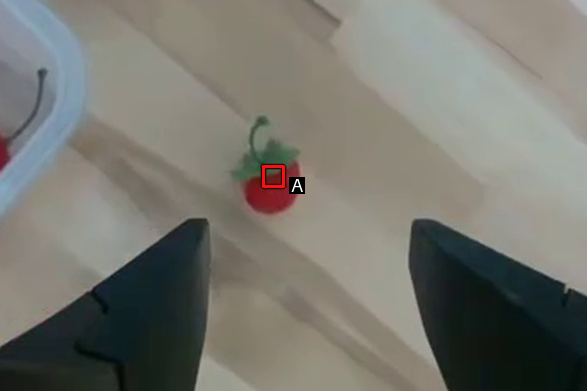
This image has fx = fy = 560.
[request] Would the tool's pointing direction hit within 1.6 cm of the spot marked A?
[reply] Nope
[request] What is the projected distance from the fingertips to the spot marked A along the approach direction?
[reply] Approximately 11.3 cm
